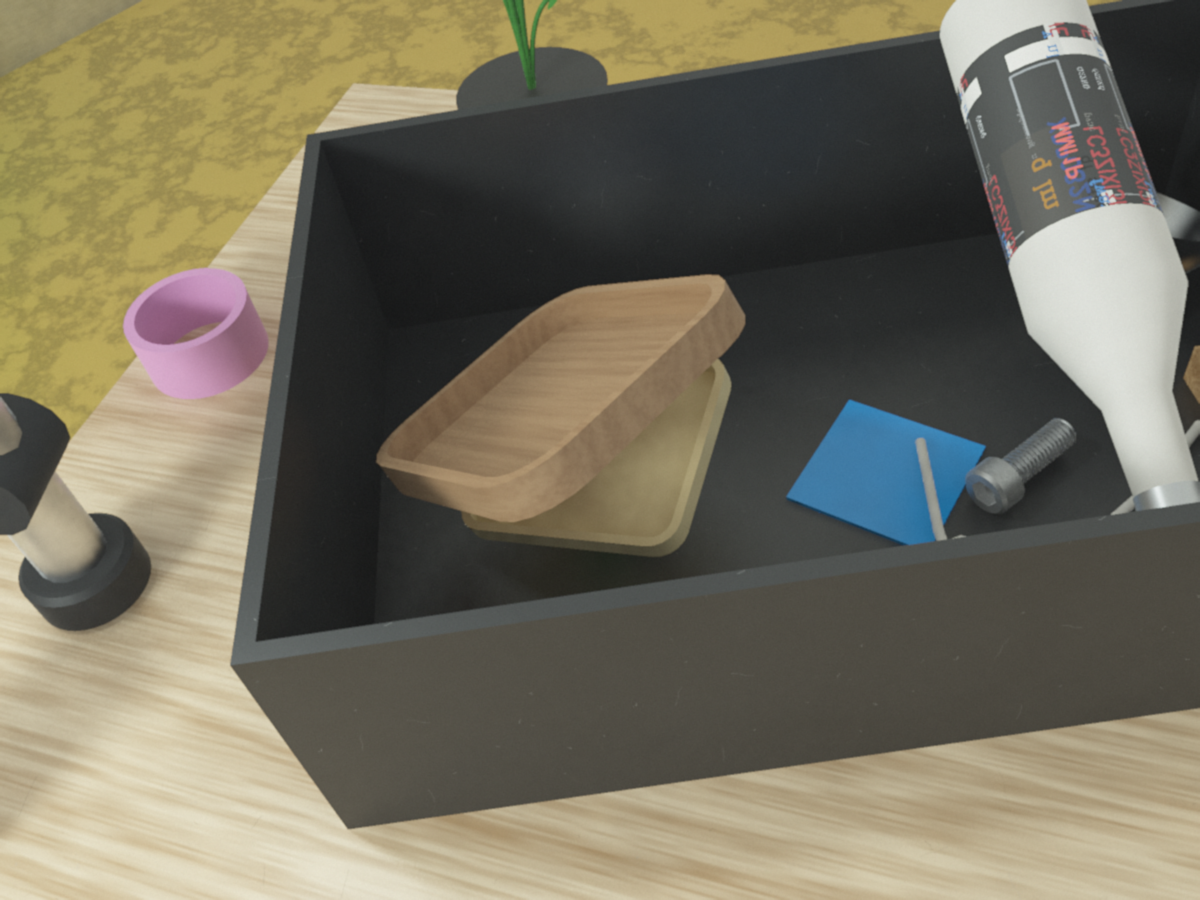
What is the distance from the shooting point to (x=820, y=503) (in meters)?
0.701

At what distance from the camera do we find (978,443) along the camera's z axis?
720 mm

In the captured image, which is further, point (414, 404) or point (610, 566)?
point (414, 404)

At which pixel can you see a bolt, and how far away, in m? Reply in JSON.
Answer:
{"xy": [1017, 467], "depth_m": 0.674}

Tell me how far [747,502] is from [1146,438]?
0.805 ft

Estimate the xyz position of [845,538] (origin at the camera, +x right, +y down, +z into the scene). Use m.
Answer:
(0.147, 0.053, 0.685)

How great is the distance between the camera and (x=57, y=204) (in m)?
2.198

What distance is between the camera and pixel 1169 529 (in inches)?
18.42

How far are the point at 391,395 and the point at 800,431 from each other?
0.951 ft

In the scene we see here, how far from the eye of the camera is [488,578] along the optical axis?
2.295 ft

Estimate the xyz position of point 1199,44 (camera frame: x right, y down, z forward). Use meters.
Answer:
(0.391, -0.264, 0.745)

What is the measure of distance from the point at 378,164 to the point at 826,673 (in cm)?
44.7

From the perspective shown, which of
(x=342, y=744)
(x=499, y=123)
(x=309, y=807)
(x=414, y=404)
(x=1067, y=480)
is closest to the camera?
(x=342, y=744)

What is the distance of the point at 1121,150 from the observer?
563mm

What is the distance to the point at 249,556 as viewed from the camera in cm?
51.8

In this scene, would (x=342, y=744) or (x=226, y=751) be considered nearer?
(x=342, y=744)

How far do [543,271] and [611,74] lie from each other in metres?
1.542

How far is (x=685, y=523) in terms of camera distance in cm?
61.1
